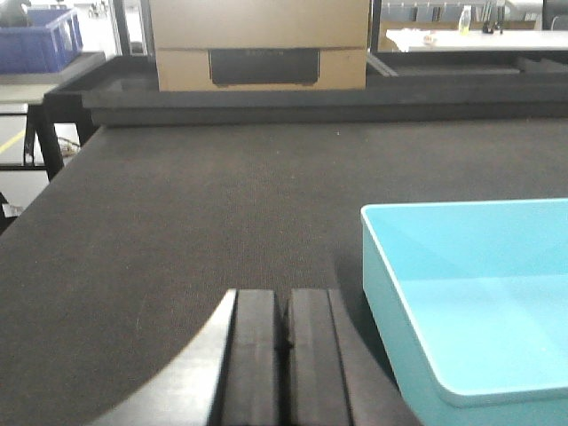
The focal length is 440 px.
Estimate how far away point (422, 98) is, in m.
0.996
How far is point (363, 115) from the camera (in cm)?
100.4
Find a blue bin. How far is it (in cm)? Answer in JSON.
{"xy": [466, 279], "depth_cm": 51.8}
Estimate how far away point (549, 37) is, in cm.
233.6
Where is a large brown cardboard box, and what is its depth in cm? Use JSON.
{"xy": [192, 28], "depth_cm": 90.5}
